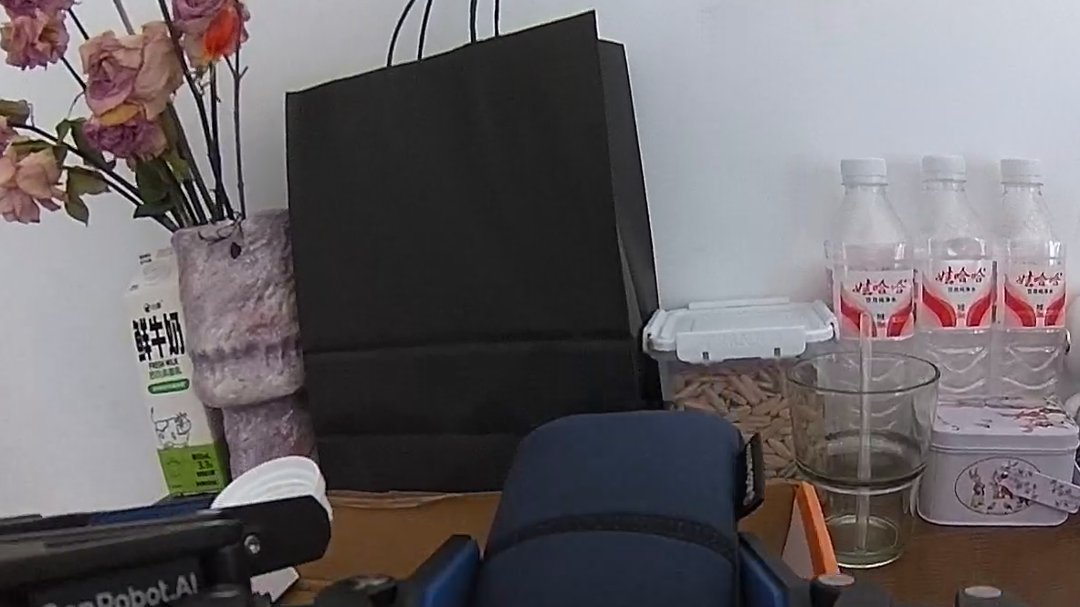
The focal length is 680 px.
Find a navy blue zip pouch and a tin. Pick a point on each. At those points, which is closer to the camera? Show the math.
Navy blue zip pouch: pixel (617, 549), depth ~ 11.7 cm
Tin: pixel (1001, 466), depth ~ 36.0 cm
Compare the depths: 11.7 < 36.0
Answer: navy blue zip pouch
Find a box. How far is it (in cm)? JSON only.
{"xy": [812, 532], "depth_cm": 26.5}
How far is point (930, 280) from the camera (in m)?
0.425
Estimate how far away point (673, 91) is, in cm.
47.2
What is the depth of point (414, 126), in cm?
41.6
